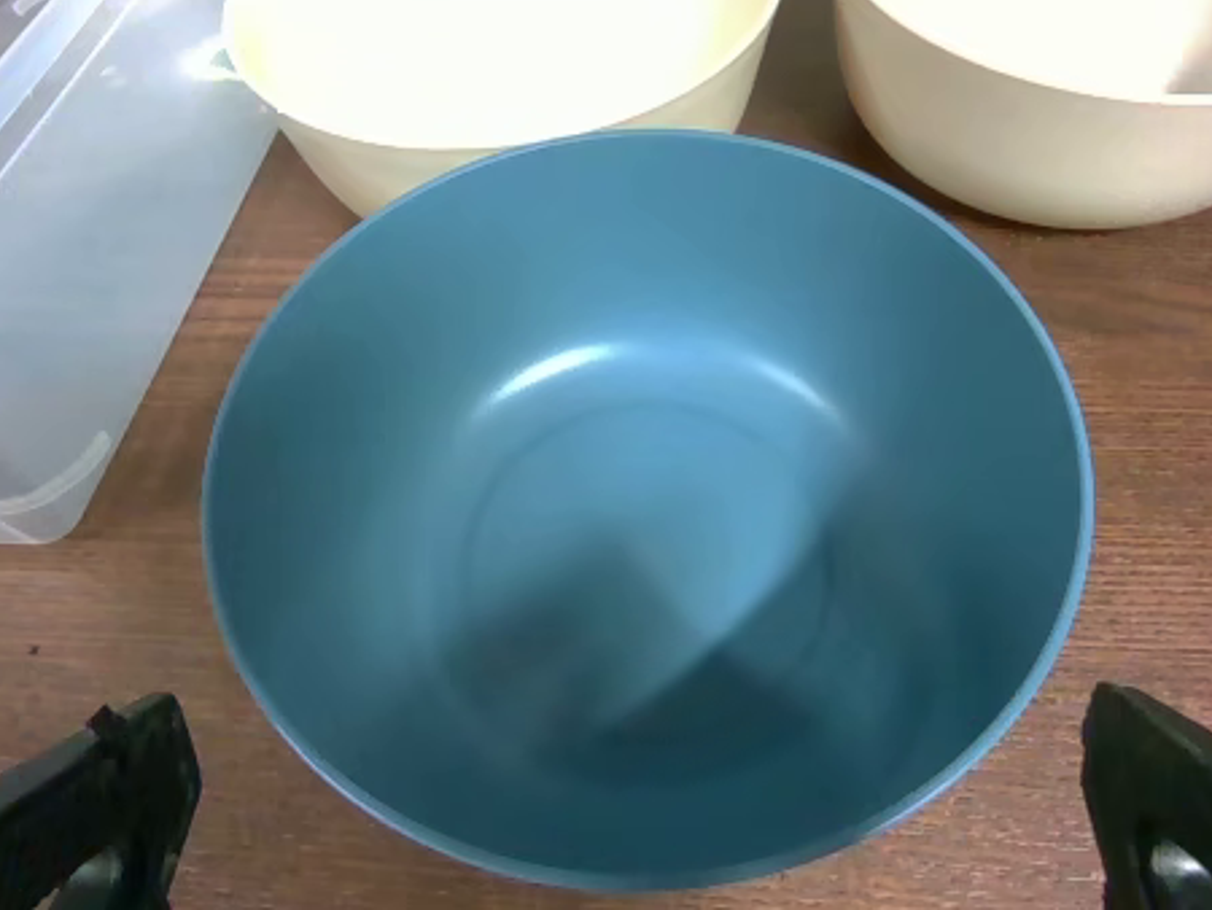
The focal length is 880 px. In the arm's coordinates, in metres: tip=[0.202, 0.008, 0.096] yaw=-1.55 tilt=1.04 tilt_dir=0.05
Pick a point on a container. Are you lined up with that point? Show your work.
Container: at (434, 52)
Where the gripper would land if lowered vertically: (639, 871)
Gap right in the picture ≈ -0.076 m
Gap up in the picture ≈ 0.282 m
Picture right, in the arm's axes = (cos(yaw), sin(yaw)) = (cos(-1.55), sin(-1.55)) = (0.021, -1.000)
Picture up, in the arm's axes = (-sin(yaw), cos(yaw)) = (1.000, 0.021)
Move = gap right · picture right + gap up · picture up = -0.076 · (0.021, -1.000) + 0.282 · (1.000, 0.021) = (0.280, 0.082) m
New position = tip + move = (0.202, 0.008) + (0.280, 0.082) = (0.482, 0.090) m
Distance to move = √(0.280² + 0.082²) = 0.292 m
Lined up (within 0.02 m)? 0.292 ≥ 0.02, so no
